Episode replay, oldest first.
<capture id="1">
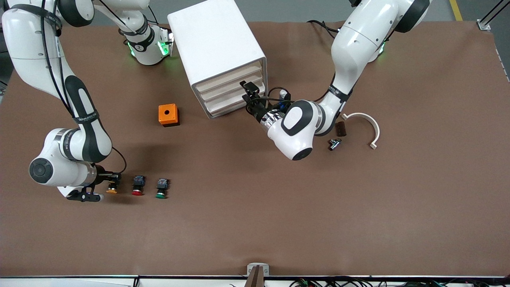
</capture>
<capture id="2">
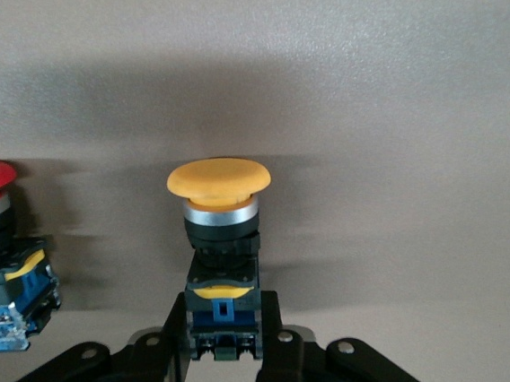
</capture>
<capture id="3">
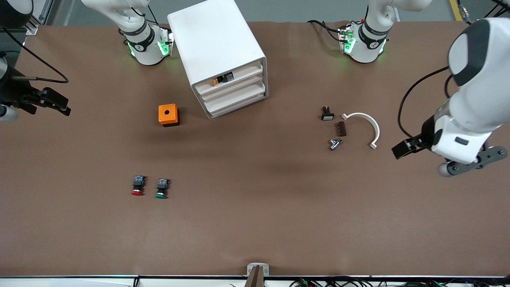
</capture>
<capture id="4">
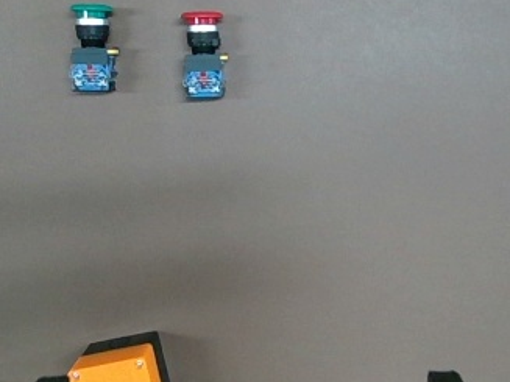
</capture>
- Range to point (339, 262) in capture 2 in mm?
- It's roughly 167 mm from the lens.
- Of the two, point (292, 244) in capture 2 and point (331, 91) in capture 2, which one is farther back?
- Point (292, 244) in capture 2 is deeper.
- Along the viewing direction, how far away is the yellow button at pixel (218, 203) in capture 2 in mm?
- 128 mm.
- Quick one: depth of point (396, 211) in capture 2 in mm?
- Roughly 159 mm from the viewpoint.
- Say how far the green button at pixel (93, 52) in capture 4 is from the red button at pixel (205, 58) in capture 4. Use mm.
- ~100 mm
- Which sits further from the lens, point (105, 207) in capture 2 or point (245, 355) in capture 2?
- Point (245, 355) in capture 2 lies farther out.
